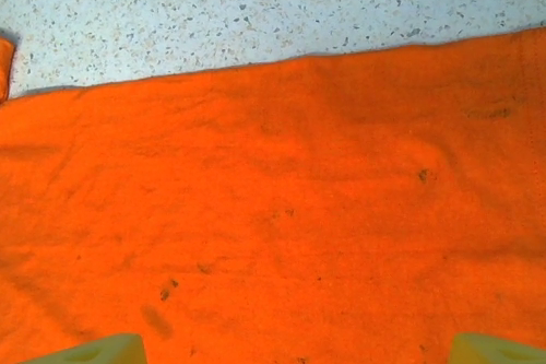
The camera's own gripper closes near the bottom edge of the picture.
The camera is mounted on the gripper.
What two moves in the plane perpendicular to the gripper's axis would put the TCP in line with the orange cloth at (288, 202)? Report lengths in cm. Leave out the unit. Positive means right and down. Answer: [-0.3, 4.2]
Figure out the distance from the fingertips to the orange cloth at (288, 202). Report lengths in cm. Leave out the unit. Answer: 16.0
